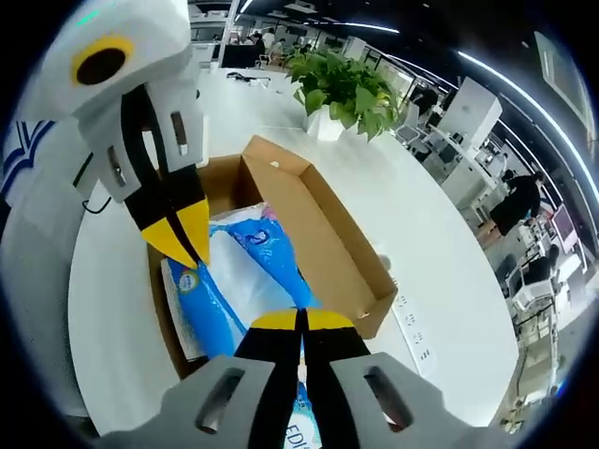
Prompt: Guess how far the power strip located at (413,329) is from the lens.
Response: 27.7 centimeters

Prompt: Guess how far the potted plant located at (342,87) is from the lens.
Response: 41.9 centimeters

Prompt: Guess how far the box located at (225,181) is from the lens.
Response: 31.7 centimeters

Prompt: Guess how far pixel (345,185) is from the lens.
Response: 47.6 centimeters

